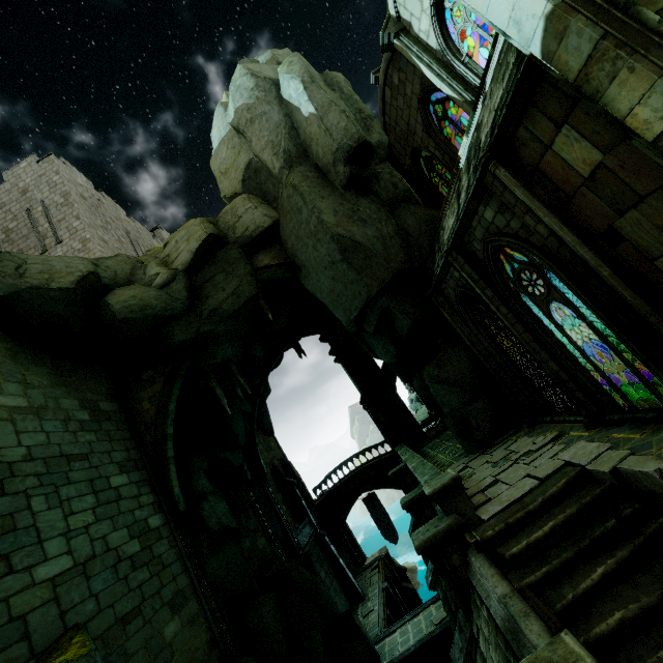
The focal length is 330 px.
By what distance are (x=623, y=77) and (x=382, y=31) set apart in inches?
461

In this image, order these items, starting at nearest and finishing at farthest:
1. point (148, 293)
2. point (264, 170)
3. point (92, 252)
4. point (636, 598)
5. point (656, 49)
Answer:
point (656, 49), point (636, 598), point (148, 293), point (264, 170), point (92, 252)

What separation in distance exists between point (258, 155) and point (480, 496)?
52.3 ft

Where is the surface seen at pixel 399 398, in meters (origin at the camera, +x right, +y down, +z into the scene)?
(5.30, 5.22, 25.88)

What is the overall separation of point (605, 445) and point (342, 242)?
383 inches

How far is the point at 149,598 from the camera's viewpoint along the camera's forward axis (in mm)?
10008

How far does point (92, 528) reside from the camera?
9.68m

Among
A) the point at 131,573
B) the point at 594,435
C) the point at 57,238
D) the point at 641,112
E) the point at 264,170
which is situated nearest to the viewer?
the point at 641,112

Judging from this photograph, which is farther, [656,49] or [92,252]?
[92,252]

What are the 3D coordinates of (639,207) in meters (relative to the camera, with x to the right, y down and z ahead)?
(4.25, -1.71, 4.57)

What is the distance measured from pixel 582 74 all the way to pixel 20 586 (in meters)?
13.4

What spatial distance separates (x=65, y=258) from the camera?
12.3 m

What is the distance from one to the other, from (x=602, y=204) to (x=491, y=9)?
3.09 meters

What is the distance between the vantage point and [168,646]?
9.64 m

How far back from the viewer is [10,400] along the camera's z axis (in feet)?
32.0

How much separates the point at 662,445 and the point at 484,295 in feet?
15.7

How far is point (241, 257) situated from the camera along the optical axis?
15.2 m

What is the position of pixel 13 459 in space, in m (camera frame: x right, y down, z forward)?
(-8.46, 3.41, 8.84)

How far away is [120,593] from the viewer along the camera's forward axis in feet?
30.5

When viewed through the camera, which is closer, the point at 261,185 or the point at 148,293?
the point at 148,293

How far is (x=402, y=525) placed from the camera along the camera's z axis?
6744cm

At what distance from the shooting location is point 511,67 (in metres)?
5.49

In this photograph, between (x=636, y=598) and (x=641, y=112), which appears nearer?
(x=641, y=112)
